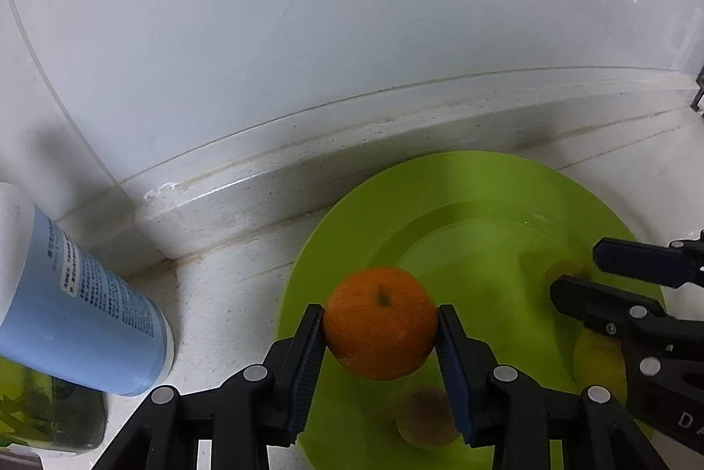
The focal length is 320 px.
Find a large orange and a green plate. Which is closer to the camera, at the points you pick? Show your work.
Large orange: at (379, 320), depth ≈ 9.2 cm
Green plate: at (484, 226), depth ≈ 18.5 cm
Comparison: 9.2 < 18.5
Answer: large orange
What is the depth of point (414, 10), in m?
0.128
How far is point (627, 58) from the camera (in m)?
0.205
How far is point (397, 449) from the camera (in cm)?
11.8
